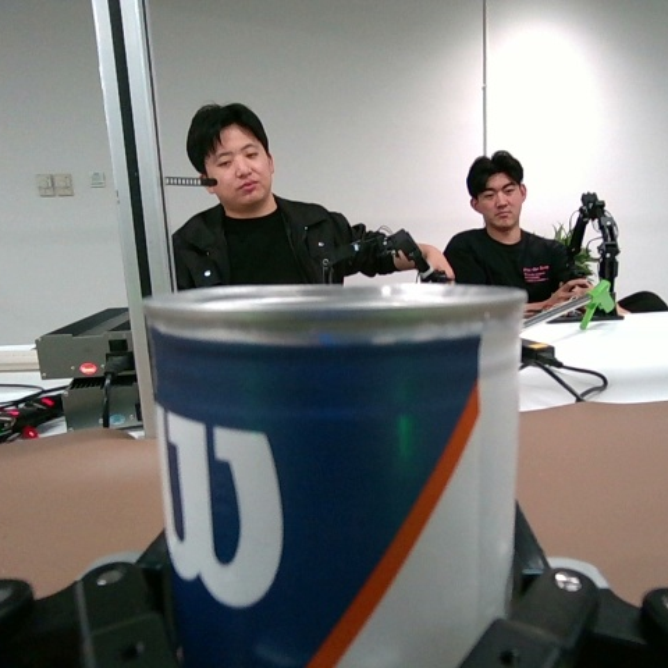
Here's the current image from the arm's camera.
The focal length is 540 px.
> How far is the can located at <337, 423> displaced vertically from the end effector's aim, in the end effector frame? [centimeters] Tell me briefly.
Moving 5.6 centimeters up aligns it.
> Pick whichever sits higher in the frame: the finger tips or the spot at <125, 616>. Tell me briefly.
In the frame, the finger tips appear higher than the spot at <125, 616>.
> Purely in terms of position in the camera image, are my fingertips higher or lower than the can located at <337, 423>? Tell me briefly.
The fingertips are lower in the camera image.
